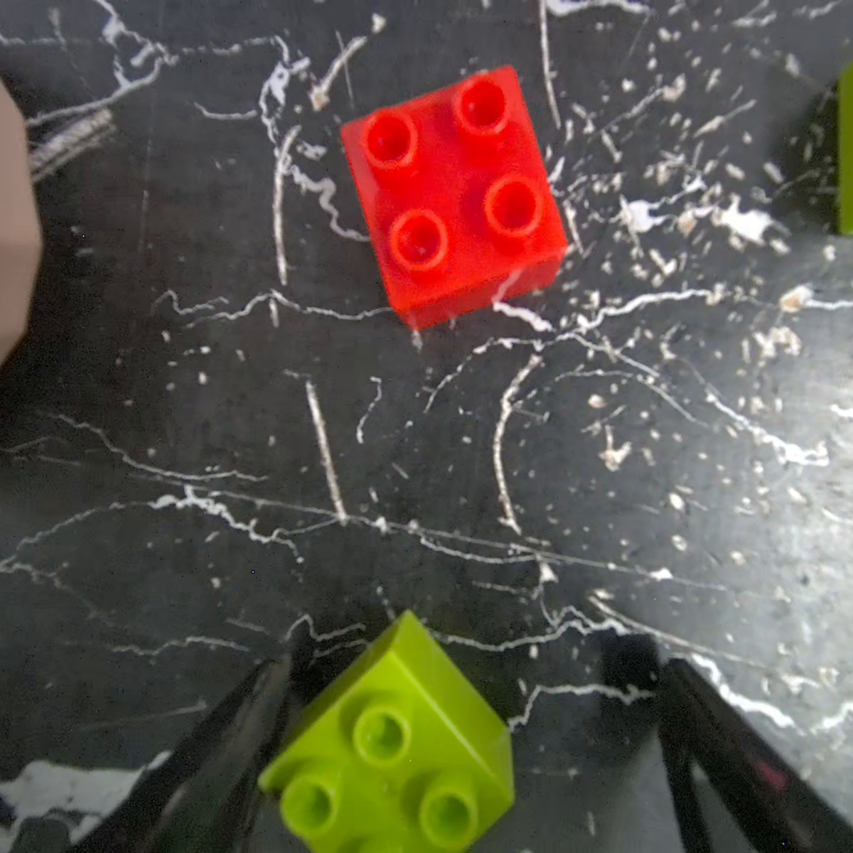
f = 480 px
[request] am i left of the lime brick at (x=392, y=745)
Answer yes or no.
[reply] no
